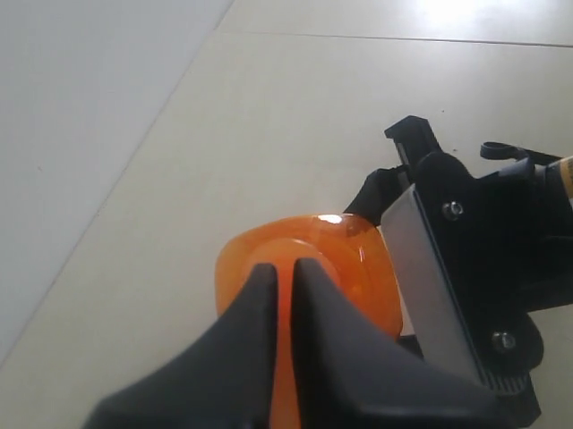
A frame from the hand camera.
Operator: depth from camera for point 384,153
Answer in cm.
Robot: That's 47.8 centimeters.
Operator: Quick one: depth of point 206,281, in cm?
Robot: Approximately 41.4 centimeters.
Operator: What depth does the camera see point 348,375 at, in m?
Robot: I'd say 0.062 meters.
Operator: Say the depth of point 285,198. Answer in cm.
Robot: Maybe 46.1 centimeters.
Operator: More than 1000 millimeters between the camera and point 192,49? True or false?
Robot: false
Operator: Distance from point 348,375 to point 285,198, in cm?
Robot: roughly 40.0 centimeters
